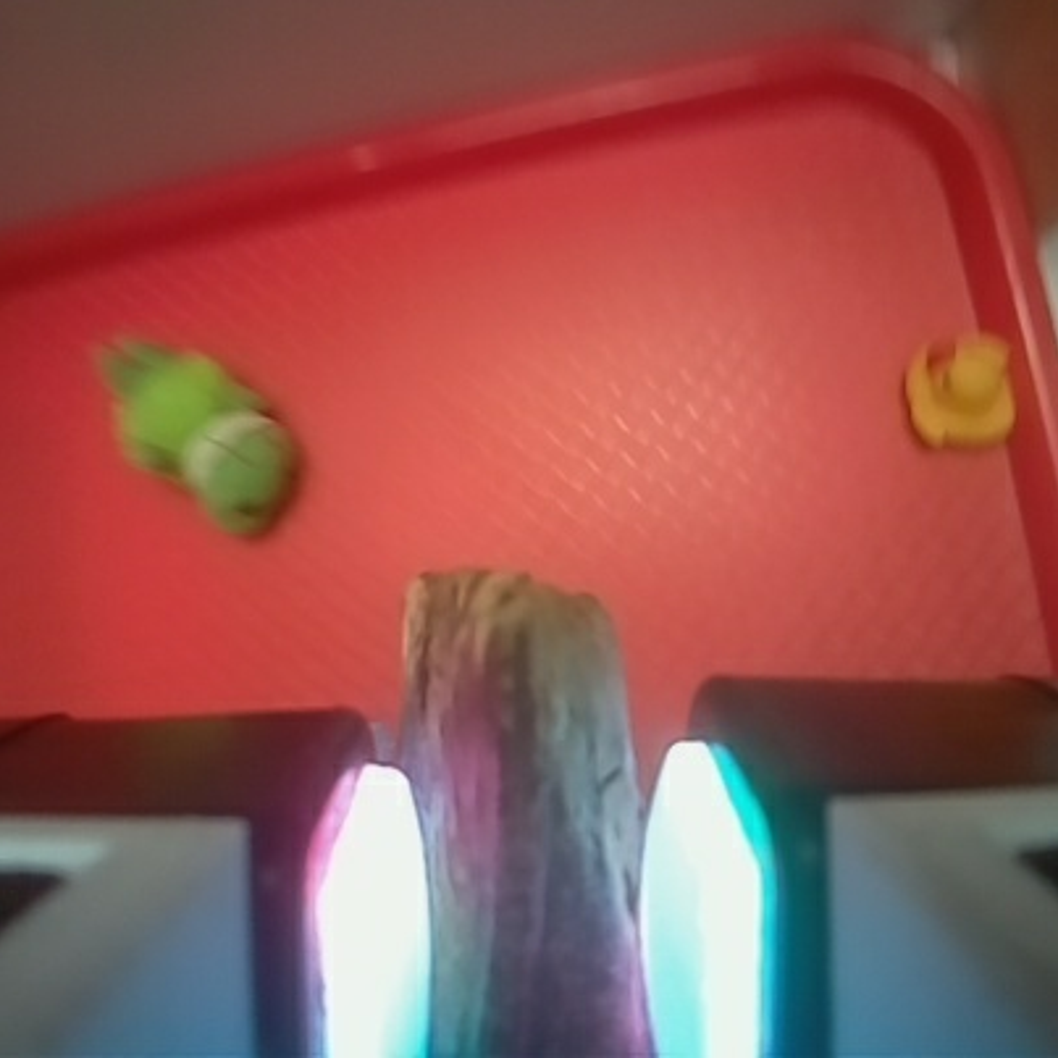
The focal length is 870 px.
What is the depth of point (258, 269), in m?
0.297
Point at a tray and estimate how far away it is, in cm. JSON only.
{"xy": [494, 219], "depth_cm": 28.6}
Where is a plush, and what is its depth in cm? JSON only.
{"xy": [200, 434], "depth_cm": 26.8}
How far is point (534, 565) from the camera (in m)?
0.274
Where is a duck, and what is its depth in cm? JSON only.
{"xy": [962, 389], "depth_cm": 24.1}
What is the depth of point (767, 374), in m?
0.269
